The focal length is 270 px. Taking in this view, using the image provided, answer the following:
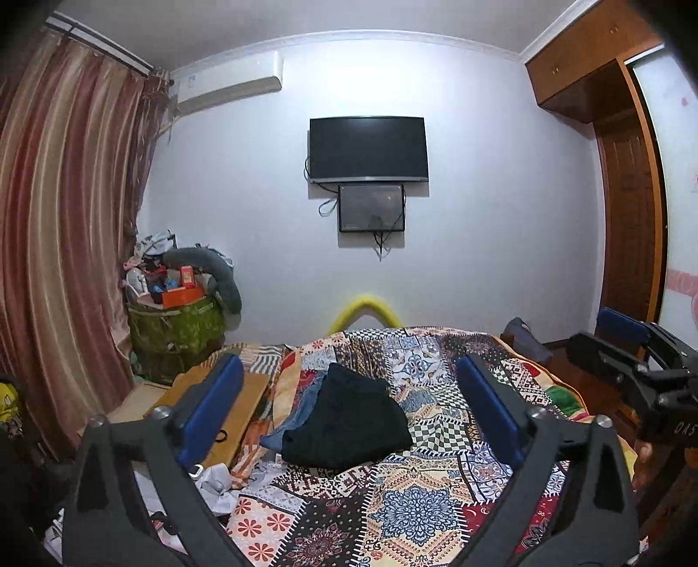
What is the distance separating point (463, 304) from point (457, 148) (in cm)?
107.4

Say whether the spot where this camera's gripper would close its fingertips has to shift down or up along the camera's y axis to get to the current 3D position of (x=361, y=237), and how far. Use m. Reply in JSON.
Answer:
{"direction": "up", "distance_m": 0.307}

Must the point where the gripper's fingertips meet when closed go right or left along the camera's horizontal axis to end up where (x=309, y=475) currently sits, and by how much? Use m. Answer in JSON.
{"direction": "left", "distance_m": 0.085}

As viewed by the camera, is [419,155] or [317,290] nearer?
[419,155]

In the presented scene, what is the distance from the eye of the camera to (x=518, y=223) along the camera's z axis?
5.322 ft

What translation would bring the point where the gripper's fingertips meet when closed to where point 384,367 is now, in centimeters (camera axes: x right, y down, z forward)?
(11.3, 25.3, 72.7)

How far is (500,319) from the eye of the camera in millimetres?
1760

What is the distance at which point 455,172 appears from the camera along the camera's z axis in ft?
5.16

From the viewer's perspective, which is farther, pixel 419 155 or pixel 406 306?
pixel 406 306

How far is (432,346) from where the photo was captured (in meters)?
0.92

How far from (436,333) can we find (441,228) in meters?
0.88

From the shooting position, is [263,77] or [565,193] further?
[565,193]

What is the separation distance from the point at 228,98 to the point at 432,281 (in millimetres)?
1982

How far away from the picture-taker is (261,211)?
5.403 ft

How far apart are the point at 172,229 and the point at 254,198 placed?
720 mm

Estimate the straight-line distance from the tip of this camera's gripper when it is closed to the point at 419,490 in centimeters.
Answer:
37.0

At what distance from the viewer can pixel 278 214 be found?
1.65 metres

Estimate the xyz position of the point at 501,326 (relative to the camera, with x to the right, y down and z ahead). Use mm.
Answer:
(1132, 335, 1770)

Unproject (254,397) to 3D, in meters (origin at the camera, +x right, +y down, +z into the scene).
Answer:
(-0.302, 0.363, 0.749)

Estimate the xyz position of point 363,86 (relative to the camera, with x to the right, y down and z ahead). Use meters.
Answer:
(0.086, -1.323, 1.474)

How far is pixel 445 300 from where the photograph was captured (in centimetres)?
173.6

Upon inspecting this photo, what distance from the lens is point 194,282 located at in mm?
1440

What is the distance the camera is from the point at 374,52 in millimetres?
1413

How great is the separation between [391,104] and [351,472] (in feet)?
6.25

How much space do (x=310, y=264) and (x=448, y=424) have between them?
1.36m
